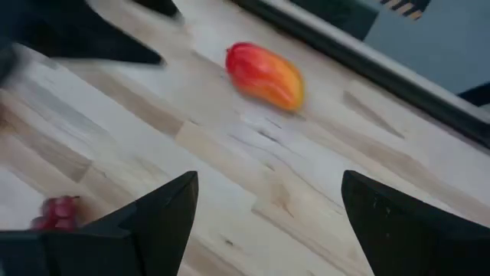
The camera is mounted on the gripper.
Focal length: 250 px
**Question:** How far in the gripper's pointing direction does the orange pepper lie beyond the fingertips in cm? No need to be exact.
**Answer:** The axial distance from the jaws to the orange pepper is 24 centimetres.

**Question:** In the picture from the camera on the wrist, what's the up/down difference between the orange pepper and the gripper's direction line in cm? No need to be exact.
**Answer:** Viewed through the wrist-mounted camera, the orange pepper is displaced vertically from the gripper's boresight by 2 centimetres up.

